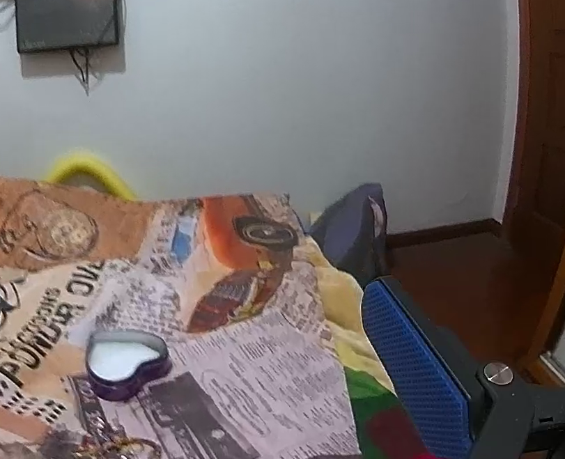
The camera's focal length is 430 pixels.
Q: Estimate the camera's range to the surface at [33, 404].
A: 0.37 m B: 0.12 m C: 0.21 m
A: A
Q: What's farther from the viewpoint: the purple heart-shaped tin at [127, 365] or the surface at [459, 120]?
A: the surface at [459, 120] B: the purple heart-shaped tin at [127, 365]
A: A
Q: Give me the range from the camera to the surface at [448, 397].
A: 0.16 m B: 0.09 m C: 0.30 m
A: B
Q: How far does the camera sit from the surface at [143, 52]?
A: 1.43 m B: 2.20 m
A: A
